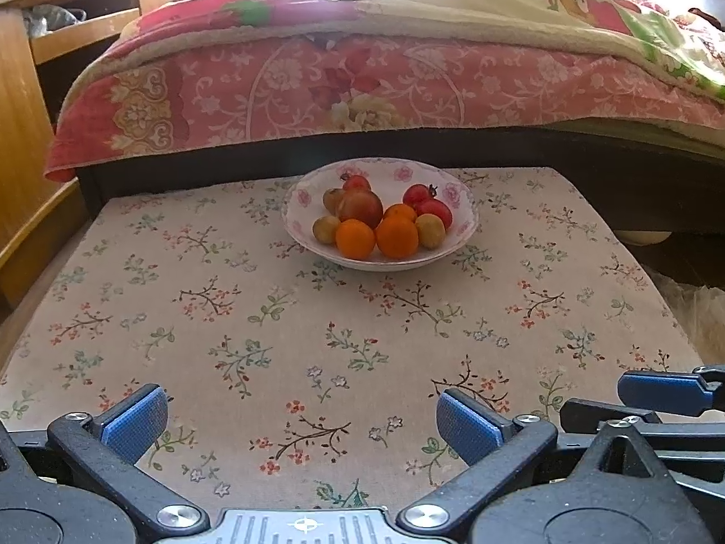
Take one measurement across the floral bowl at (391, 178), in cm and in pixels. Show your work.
Physical span ≈ 17.5 cm
Opposite edges: (282, 214), (477, 214)
Apparent span = 477 − 282 = 195 px
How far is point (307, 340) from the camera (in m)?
0.303
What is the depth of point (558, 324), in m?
0.285
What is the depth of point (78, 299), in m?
0.354
